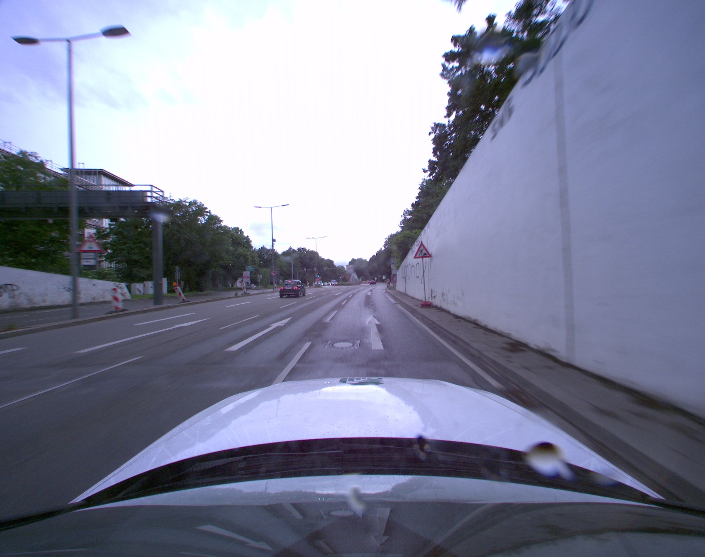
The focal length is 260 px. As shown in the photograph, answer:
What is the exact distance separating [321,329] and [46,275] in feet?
85.7

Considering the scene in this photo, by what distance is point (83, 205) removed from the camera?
46.0 feet

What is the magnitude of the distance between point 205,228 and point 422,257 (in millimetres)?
38790

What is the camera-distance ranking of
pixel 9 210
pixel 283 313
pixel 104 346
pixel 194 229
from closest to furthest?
pixel 104 346
pixel 283 313
pixel 9 210
pixel 194 229

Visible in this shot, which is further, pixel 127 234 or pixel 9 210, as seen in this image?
pixel 127 234

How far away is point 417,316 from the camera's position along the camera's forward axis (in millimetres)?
10116

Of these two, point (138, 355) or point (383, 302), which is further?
point (383, 302)

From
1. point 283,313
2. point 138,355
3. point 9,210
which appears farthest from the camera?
point 9,210

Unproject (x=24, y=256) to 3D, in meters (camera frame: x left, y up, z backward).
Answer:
(26.42, 1.62, -20.95)

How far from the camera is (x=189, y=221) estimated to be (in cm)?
3935

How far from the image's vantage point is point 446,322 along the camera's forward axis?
7809 mm

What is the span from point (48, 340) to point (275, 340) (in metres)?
6.07

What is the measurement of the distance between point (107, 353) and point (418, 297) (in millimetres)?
13507

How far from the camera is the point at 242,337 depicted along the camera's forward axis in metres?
6.96

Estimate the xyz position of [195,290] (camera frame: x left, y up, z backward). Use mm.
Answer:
(27749, -2292, -45211)

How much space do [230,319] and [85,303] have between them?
22539mm

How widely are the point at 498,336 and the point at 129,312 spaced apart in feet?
47.7

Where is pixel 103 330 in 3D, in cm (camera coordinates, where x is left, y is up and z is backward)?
(789, -163, -820)

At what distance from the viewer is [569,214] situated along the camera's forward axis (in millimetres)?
3916

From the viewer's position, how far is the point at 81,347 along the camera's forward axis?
6.16 m

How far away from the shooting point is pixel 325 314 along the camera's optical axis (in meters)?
11.1

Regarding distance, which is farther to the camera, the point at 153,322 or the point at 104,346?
the point at 153,322

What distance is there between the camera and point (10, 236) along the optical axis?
20.0 m
